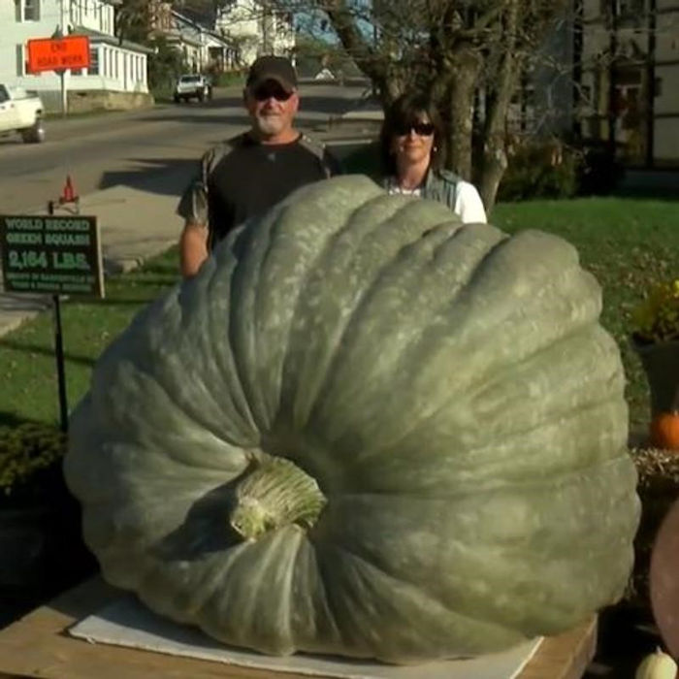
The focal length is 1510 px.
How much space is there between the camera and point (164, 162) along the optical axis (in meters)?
32.6

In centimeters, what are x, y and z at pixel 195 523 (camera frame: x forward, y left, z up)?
(321, 31, -39)

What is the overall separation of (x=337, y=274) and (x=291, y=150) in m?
1.64

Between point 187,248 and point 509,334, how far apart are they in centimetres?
183

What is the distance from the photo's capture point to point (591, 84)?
26.4 m

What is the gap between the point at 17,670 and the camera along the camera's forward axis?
3.24 m

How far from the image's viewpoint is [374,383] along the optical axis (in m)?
3.09

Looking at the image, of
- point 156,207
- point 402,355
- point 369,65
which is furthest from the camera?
point 156,207

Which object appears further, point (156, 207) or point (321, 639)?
point (156, 207)

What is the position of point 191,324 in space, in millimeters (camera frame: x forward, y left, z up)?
(3279, 322, 33)

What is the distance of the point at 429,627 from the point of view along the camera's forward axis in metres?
3.10

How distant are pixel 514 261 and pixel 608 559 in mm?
696

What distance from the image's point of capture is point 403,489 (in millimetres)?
3090

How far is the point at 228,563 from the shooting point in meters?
3.16

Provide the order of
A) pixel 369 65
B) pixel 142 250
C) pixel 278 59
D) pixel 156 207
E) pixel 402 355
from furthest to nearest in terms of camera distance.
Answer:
1. pixel 156 207
2. pixel 142 250
3. pixel 369 65
4. pixel 278 59
5. pixel 402 355

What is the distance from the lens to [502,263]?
328 cm

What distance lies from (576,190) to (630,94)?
21.0 feet

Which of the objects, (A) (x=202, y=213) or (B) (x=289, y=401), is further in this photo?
(A) (x=202, y=213)

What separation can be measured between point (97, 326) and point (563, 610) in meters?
7.92

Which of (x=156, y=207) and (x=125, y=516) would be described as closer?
(x=125, y=516)

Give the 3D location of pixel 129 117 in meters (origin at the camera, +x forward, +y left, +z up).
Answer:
(56.19, 7.84, 8.27)

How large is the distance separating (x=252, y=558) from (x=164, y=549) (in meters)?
0.23

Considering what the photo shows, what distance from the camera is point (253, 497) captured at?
2994mm
